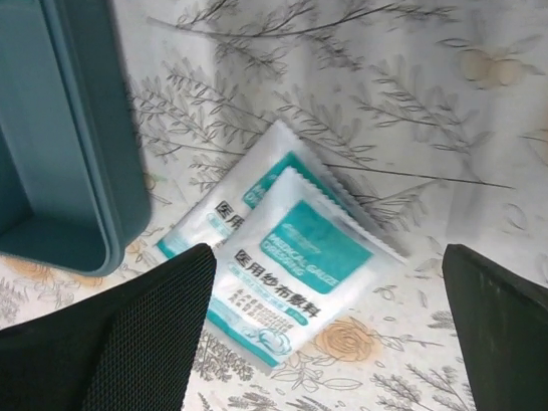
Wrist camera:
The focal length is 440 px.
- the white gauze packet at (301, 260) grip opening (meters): 0.057
